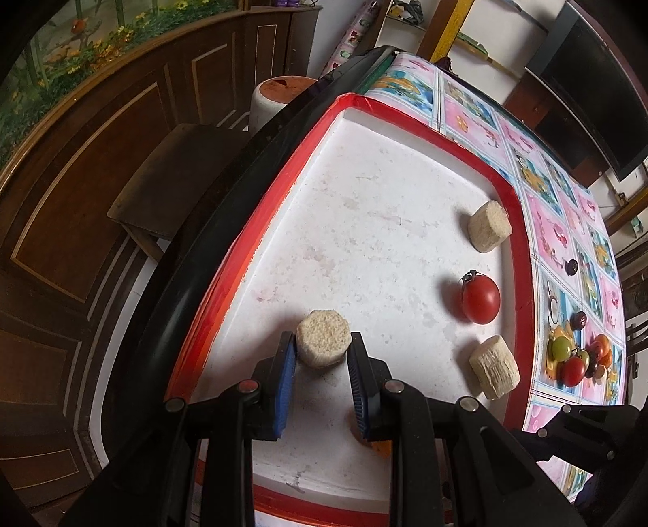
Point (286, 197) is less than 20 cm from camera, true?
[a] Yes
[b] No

a

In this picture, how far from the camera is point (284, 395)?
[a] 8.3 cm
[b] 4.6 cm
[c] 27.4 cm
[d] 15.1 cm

a

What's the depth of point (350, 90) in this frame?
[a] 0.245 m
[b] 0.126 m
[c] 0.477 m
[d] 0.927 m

a

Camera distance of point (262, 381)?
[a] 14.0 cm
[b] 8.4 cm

b

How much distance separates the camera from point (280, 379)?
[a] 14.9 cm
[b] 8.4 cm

b

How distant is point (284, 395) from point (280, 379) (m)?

0.006 m.

